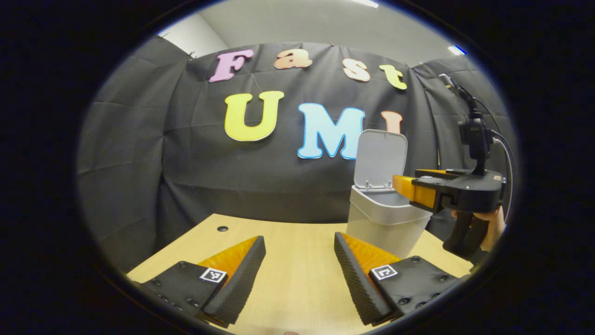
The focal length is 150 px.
**What's the camera's distance to the spot at pixel (265, 83)?**
The depth is 74.5 cm.

**Say the depth of the spot at pixel (334, 227).**
Depth: 70.1 cm.

**How far back from the lens is the spot at pixel (285, 149)?**
That's 76.6 cm.

**Which is nearest the camera out of the spot at pixel (178, 199) and the spot at pixel (382, 268)?**
The closer one is the spot at pixel (382, 268).

**I'm wondering how far the spot at pixel (285, 149) is from the spot at pixel (200, 209).**
About 70.7 cm, straight-line.

**Give me the range from the camera to the spot at pixel (188, 182).**
Close to 77.5 cm.

**Let me know the depth of the spot at pixel (200, 209).**
About 79.9 cm.

**Calculate the distance from the spot at pixel (178, 199) to the spot at pixel (265, 83).**
~104.6 cm

